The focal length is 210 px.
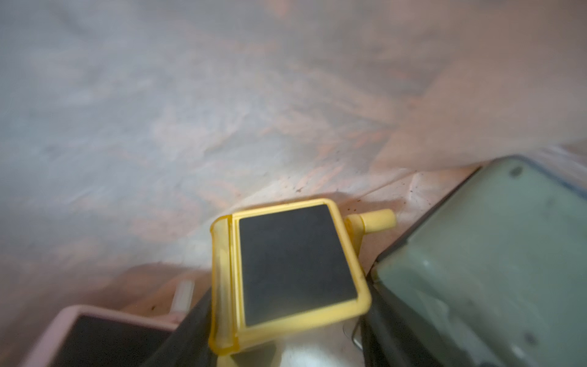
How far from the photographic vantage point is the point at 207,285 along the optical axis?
15.6cm

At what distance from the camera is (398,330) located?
6.7 cm

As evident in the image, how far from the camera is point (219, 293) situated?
78mm

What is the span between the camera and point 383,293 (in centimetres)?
10.8

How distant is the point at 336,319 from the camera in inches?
2.96

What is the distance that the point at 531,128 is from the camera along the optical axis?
7.79 inches

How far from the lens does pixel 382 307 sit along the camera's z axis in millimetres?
77

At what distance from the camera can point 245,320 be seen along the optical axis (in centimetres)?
7.3

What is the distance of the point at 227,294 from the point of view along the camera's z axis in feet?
0.25
